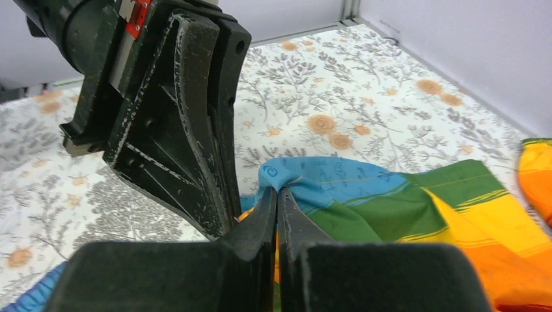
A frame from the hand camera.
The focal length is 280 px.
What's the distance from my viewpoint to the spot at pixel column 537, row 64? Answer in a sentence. The z-distance from the camera to the spot at pixel column 537, row 64 is 36.9 centimeters.
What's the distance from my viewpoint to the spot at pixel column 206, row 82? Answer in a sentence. The z-distance from the camera to the spot at pixel column 206, row 82 is 14.2 centimeters.
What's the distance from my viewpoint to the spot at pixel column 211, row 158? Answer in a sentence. The z-distance from the camera to the spot at pixel column 211, row 158 is 14.9 centimeters.
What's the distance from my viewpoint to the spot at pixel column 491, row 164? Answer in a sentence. The z-distance from the camera to the spot at pixel column 491, row 164 is 34.0 centimeters.
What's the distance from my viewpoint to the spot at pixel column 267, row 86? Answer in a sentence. The z-distance from the camera to the spot at pixel column 267, row 86 is 45.1 centimeters.
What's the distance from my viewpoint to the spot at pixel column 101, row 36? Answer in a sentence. The z-distance from the camera to the spot at pixel column 101, row 36 is 12.3 centimeters.
